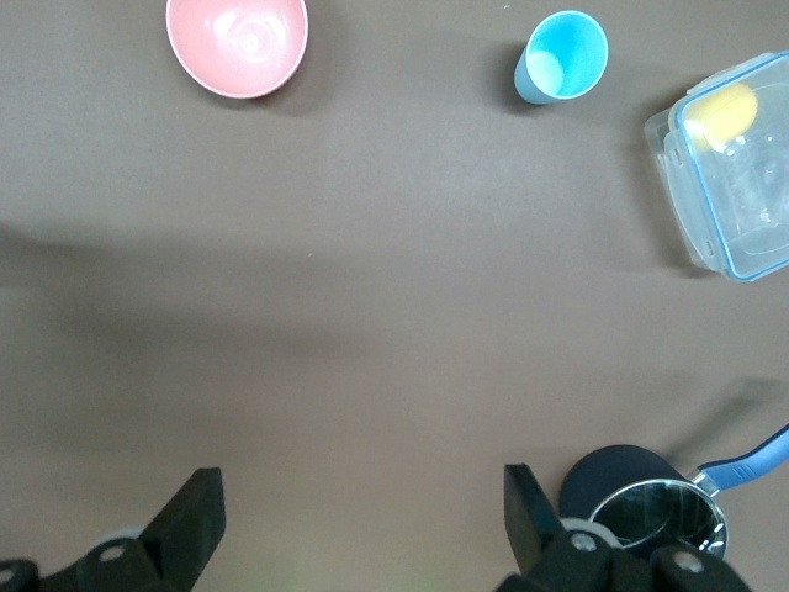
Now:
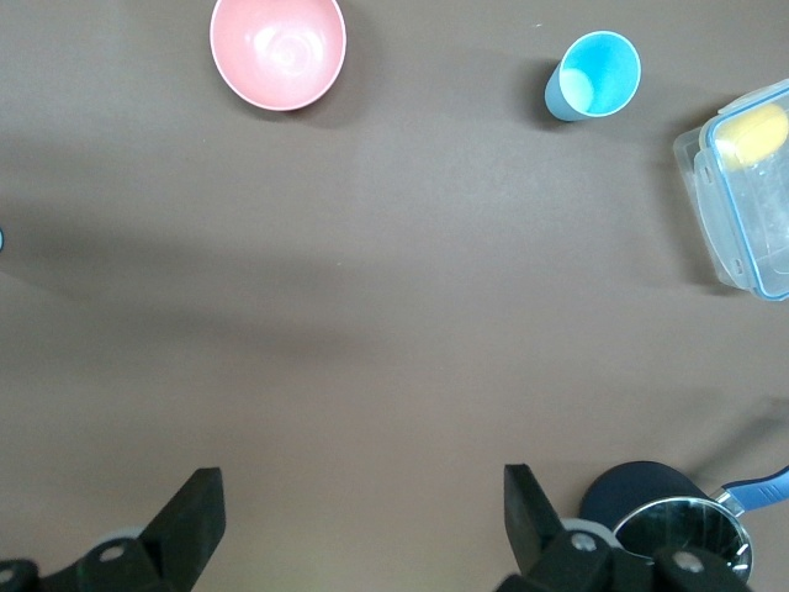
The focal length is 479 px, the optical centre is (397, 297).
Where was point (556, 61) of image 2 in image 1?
[524, 42]
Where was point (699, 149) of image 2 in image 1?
[669, 131]
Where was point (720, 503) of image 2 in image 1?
[696, 484]
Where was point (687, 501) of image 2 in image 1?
[663, 483]
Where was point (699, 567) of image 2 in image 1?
on the gripper
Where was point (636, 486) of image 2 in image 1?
[614, 470]
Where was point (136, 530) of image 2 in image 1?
on the gripper
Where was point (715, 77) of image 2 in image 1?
[684, 57]
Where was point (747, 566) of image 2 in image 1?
[723, 543]
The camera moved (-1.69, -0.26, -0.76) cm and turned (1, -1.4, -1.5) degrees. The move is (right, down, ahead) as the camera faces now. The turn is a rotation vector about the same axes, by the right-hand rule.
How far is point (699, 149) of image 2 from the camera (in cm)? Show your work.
Match in image 1: (669, 131)
Lens distortion: small
Without the rotation = (669, 131) rotated by (-1, 1.4, 1.5) degrees = (687, 145)
Disparity in x = 687 − 699 = -12 px
Pixels from centre = 687 − 397 = 290 px
Depth = (focal length × move right − pixels from centre × move ahead) / disparity = (479 × (-1.69) − 290 × (-0.76)) / (-12) = (-809.51 − (-220.4)) / (-12) = -589.11 / (-12) = 49.1 cm
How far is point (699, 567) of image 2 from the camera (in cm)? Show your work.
Match in image 1: it moves with the camera, so can't triangulate
Estimated depth ≈ 9.2 cm
